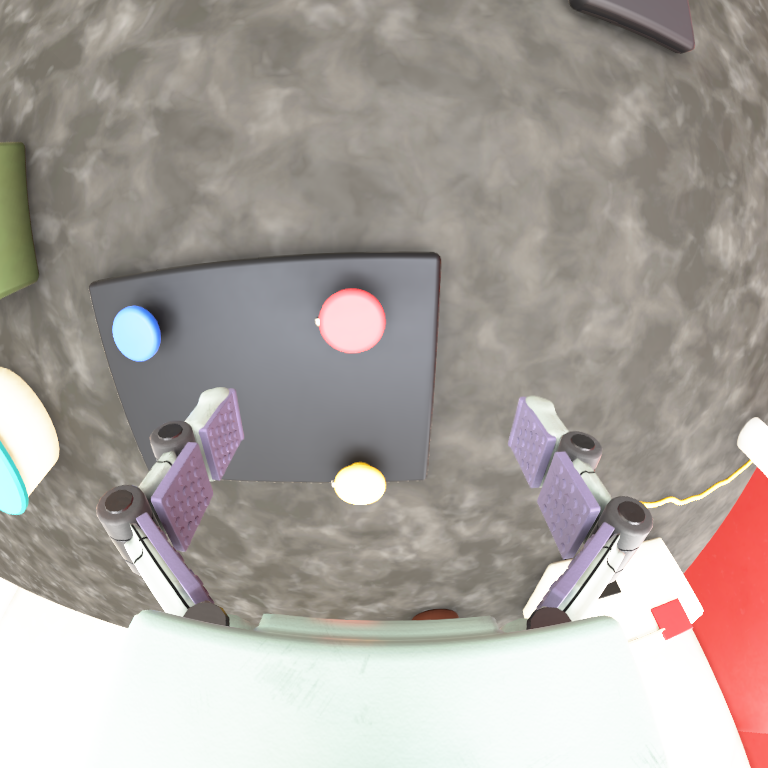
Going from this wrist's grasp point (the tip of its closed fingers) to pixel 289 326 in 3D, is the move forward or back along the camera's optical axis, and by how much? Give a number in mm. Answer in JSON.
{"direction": "forward", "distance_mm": 115}

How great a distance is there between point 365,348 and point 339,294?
3.9 cm

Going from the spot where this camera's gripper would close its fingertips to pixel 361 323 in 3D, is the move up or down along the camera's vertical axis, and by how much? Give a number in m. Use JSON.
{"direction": "up", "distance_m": 0.050}

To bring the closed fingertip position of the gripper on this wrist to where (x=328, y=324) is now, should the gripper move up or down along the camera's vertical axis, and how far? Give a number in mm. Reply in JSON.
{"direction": "up", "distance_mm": 49}

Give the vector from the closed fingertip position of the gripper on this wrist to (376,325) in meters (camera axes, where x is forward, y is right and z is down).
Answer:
(0.090, -0.002, -0.049)

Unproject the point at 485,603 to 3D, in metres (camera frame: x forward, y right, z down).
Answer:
(0.494, 0.157, 0.339)

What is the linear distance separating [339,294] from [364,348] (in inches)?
1.51

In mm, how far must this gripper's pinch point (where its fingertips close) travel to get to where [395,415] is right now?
154

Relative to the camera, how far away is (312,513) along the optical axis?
37.4 cm

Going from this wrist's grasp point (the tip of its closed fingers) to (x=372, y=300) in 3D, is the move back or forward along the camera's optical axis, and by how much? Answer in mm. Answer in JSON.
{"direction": "forward", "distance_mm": 83}

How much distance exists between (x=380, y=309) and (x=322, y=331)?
39mm

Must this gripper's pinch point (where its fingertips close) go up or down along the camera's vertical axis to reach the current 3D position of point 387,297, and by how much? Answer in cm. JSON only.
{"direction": "up", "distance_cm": 7.1}

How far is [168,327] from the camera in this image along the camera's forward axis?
0.249m

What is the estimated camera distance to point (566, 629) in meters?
0.042

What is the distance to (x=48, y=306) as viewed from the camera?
0.819 ft

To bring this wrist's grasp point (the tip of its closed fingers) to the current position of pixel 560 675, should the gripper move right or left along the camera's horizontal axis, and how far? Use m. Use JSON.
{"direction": "right", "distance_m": 0.026}

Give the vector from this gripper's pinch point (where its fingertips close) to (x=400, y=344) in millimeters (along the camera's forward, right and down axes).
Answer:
(125, 14, -41)

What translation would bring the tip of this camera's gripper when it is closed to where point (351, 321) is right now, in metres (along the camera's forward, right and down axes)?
(0.088, -0.018, -0.051)

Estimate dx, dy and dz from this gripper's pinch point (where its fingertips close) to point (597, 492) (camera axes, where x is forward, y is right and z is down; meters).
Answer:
(-0.050, 0.062, 0.018)

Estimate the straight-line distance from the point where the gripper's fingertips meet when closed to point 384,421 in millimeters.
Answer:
157
